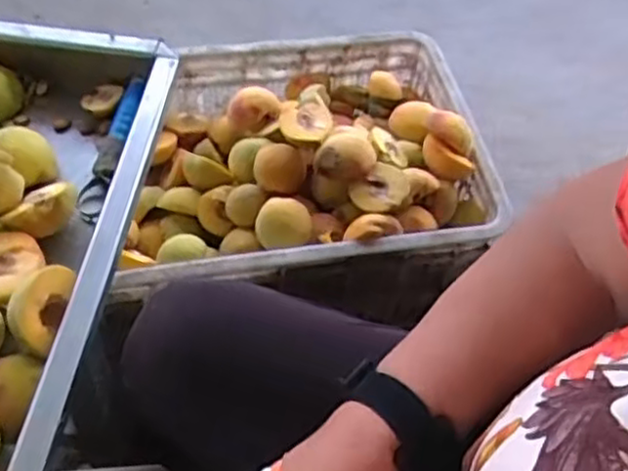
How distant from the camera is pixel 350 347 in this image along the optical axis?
465 millimetres

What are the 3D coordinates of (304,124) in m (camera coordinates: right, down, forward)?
(-0.011, -0.120, 0.773)

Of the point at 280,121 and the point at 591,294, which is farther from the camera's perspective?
the point at 280,121

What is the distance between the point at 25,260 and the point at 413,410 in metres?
0.31

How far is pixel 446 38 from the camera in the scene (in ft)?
4.01

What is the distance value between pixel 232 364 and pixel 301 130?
1.265 ft

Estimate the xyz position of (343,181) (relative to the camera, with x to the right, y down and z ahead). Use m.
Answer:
(0.031, -0.058, 0.762)

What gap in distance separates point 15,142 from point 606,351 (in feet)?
1.56

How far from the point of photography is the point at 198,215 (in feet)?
2.60

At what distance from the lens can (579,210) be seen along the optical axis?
389mm

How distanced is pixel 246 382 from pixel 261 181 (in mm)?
370

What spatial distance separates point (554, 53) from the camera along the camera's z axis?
1.27 m

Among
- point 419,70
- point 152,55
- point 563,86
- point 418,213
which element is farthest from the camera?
point 563,86

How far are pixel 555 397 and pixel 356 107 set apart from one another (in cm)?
60.9

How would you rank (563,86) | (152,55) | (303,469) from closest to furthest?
(303,469) → (152,55) → (563,86)

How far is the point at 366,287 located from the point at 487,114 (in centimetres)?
47.4

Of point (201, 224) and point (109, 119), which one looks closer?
point (109, 119)

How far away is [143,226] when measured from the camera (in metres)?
0.80

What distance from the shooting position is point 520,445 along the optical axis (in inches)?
12.64

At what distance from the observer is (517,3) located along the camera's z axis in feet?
4.32

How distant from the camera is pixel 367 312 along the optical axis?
2.825ft

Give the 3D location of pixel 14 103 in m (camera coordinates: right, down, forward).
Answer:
(-0.273, -0.121, 0.642)

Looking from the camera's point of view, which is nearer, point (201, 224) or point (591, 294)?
point (591, 294)
